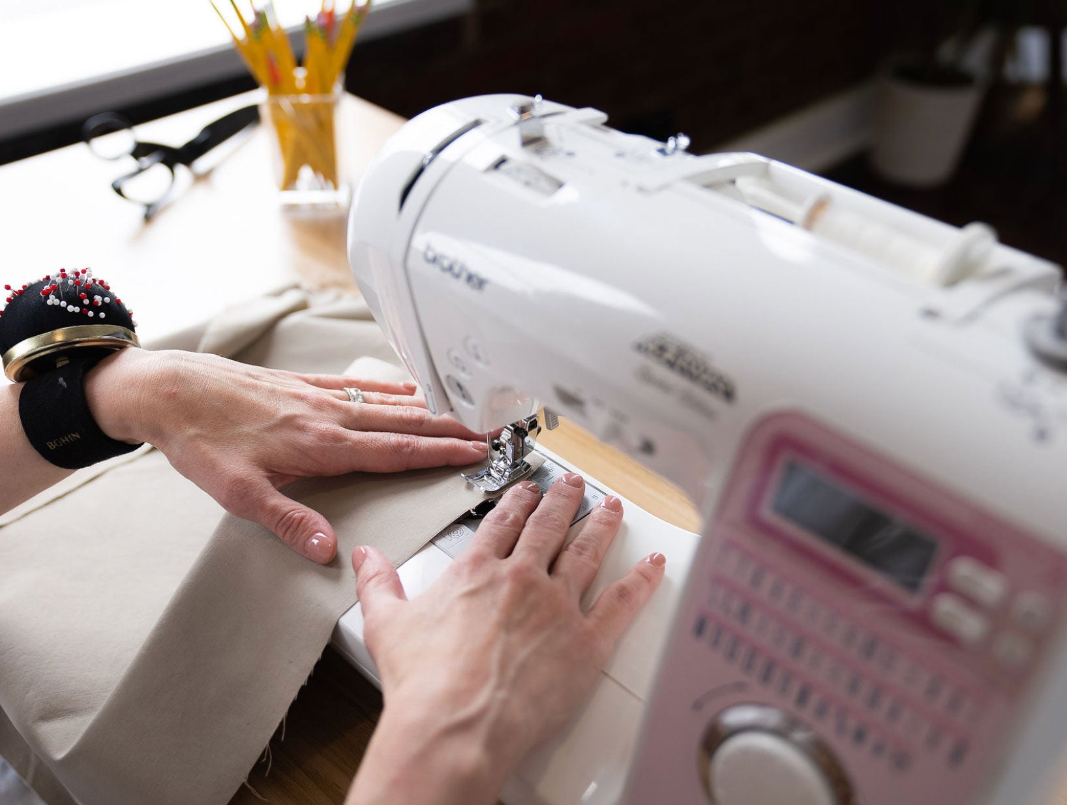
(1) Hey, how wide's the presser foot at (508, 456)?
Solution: It measures about 0.019 meters.
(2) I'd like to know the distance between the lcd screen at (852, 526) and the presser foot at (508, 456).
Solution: approx 0.194 meters
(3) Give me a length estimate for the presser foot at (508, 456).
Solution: It's 0.037 meters long.
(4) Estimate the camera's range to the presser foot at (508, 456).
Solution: Close to 0.554 meters.
